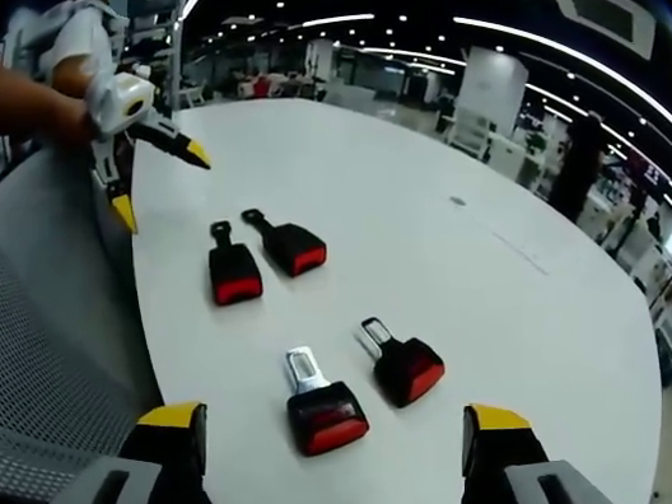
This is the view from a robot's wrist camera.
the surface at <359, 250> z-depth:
36.7 cm.
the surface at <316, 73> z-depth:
457.7 cm.
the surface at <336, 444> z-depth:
16.0 cm.
